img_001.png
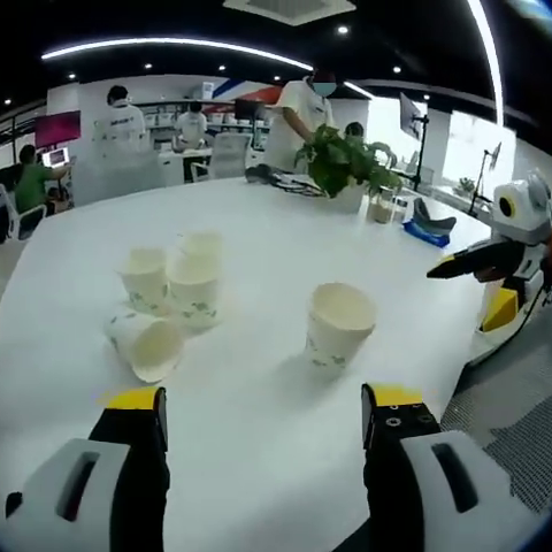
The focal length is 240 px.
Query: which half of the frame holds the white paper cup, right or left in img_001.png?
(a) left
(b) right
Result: a
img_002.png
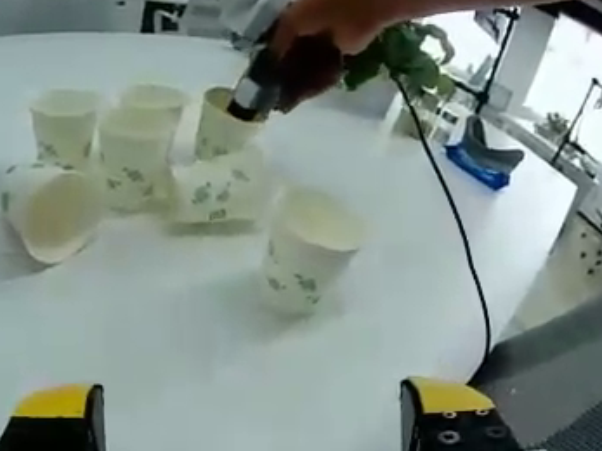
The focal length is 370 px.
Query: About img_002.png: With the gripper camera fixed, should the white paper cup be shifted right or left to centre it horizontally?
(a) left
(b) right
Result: b
